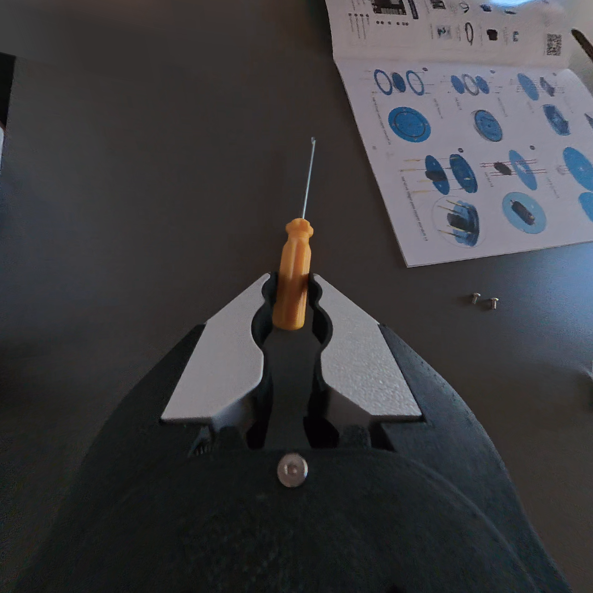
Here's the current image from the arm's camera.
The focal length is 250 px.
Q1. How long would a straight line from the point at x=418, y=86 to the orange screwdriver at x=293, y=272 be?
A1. ~238 mm.

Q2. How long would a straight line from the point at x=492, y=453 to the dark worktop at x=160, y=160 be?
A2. ~218 mm.

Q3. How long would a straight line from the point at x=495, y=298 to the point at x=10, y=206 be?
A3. ~312 mm.

